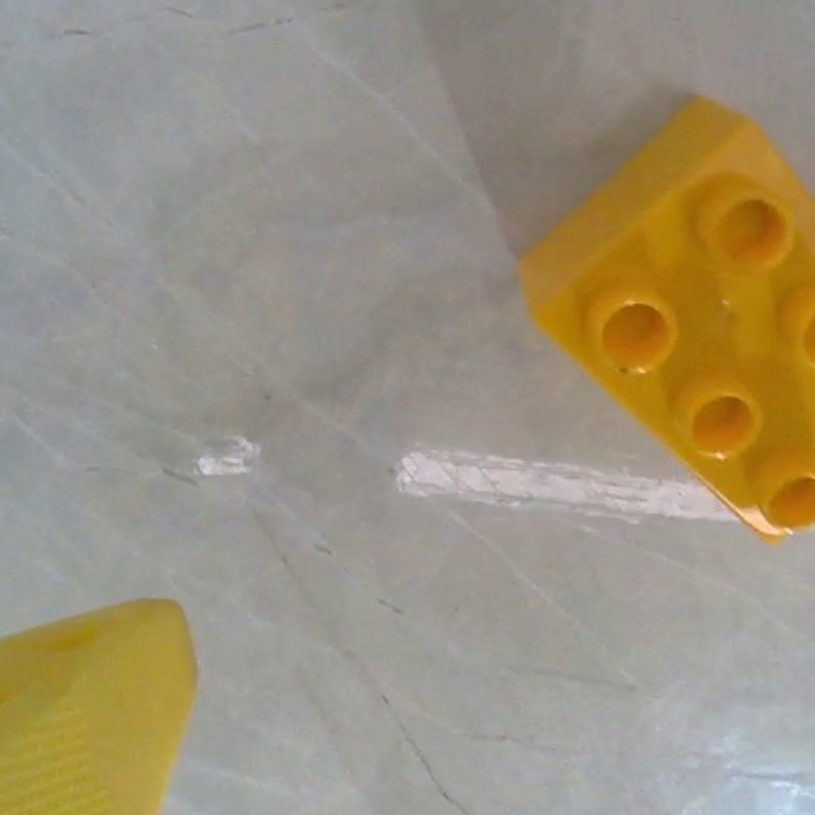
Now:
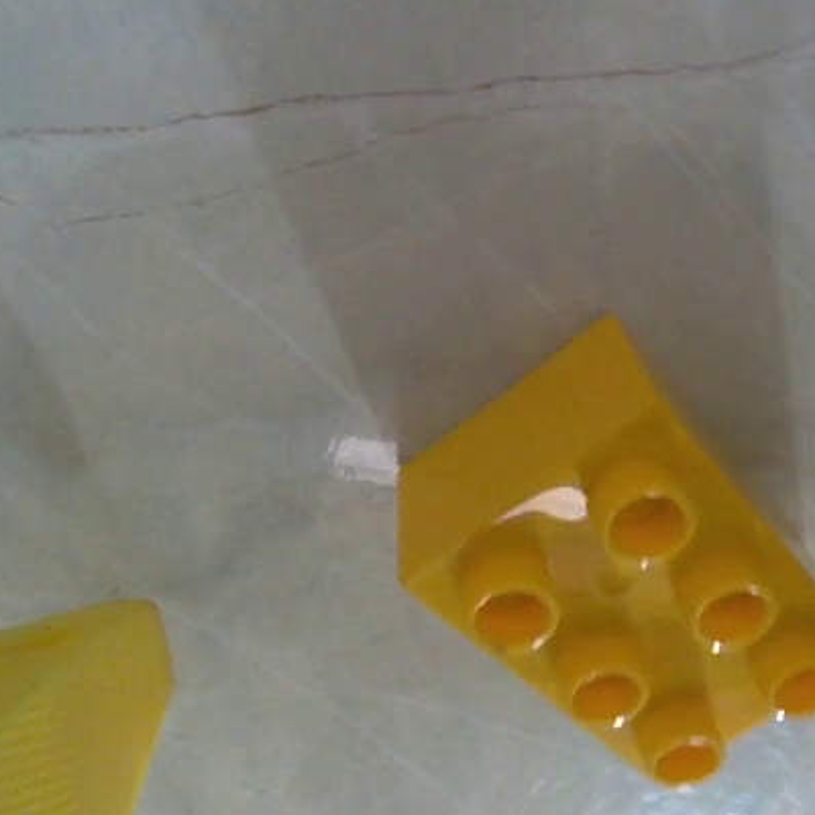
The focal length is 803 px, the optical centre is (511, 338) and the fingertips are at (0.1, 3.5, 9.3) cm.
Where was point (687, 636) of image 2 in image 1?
[794, 373]
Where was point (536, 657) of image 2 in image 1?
[656, 387]
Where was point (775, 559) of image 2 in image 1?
out of view
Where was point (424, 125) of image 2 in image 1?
out of view
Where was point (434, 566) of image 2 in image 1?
[561, 288]
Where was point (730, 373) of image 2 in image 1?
[811, 155]
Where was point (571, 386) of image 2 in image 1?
[670, 156]
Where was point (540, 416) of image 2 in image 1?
[646, 184]
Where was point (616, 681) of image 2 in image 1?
[729, 405]
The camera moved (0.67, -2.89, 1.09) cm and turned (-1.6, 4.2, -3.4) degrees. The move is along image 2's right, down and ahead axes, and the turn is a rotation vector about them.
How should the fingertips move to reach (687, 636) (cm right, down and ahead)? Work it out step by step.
Match in image 1: (794, 373)
Lens distortion: small
Without the rotation = (794, 373) rotated by (1.6, -4.2, 3.4) degrees = (727, 365)
Shift in y = 365 - 636 = -271 px
Pixels from centre = 365 - 338 = 27 px
Depth = (focal length · move down - pixels from centre · move ahead) / shift = (803 · (-2.89) - 27 · 1.09) / (-271) = (-2320.67 - 29.43) / (-271) = -2350.1 / (-271) = 8.7 cm
Right of the camera = (x - centre x) · depth / focal length = (687 - 511) · 8.7 / 803 = 1.9 cm
Down from the camera = (y - centre y) · depth / focal length = (636 - 338) · 8.7 / 803 = 3.2 cm
Offset = (right, down, depth) - fingertips = (1.9, 3.2, 8.7) - (0.1, 3.5, 9.3) = (1.8, -0.3, -0.6) cm
Would the fingertips close on that exact spot? yes
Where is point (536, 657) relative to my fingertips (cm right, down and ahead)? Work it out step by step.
Match in image 1: (656, 387)
Lens distortion: small
Without the rotation = (656, 387) rotated by (1.6, -4.2, 3.4) degrees = (593, 371)
Shift in y = 371 - 657 = -286 px
Pixels from centre = 371 - 338 = 33 px
Depth = (focal length · move down - pixels from centre · move ahead) / shift = (803 · (-2.89) - 33 · 1.09) / (-286) = (-2320.67 - 35.97) / (-286) = -2356.64 / (-286) = 8.2 cm
Right of the camera = (x - centre x) · depth / focal length = (536 - 511) · 8.2 / 803 = 0.3 cm
Down from the camera = (y - centre y) · depth / focal length = (657 - 338) · 8.2 / 803 = 3.3 cm
Offset = (right, down, depth) - fingertips = (0.3, 3.3, 8.2) - (0.1, 3.5, 9.3) = (0.2, -0.2, -1.1) cm
Would the fingertips close on that exact spot? yes
